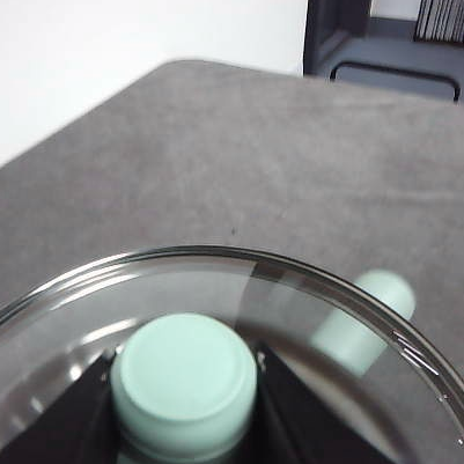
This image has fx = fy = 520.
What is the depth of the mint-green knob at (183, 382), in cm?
10.9
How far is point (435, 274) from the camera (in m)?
0.438
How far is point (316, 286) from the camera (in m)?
0.186
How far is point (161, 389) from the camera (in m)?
0.104
